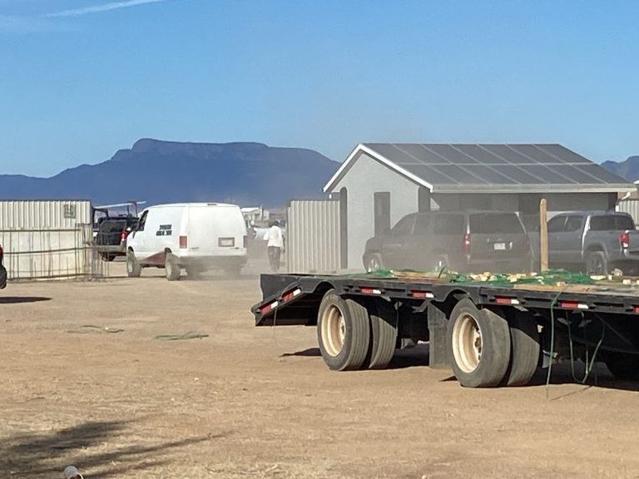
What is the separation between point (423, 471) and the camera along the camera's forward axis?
1002 centimetres

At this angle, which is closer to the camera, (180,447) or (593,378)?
(180,447)

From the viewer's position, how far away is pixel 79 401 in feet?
45.8

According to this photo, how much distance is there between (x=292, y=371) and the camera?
663 inches

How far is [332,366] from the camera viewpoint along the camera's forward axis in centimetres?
1684

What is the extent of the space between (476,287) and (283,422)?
3.04 m

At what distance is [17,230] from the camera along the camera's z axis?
40933 millimetres

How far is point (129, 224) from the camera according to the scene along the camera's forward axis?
53.0 m

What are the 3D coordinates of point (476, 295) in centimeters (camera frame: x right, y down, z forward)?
(161, 58, 1451)

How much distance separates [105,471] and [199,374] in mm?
6516

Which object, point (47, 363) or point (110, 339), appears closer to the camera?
point (47, 363)

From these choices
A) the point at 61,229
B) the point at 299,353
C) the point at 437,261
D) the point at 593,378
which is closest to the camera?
the point at 593,378

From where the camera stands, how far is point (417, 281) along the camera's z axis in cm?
1601

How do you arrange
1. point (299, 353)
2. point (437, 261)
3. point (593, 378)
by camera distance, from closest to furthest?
point (593, 378) → point (299, 353) → point (437, 261)

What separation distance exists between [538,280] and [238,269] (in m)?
25.1

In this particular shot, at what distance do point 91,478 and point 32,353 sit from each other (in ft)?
31.2

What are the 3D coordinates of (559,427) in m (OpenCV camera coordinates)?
(2.06, 1.61, 12.11)

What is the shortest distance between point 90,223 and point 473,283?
97.5ft

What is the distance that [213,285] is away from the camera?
36.4 m

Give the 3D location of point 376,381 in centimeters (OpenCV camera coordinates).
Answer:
(64, 158, 1578)

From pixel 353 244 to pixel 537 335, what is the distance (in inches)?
1128

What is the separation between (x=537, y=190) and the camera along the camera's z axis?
4041 cm

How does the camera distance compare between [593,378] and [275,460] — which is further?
[593,378]
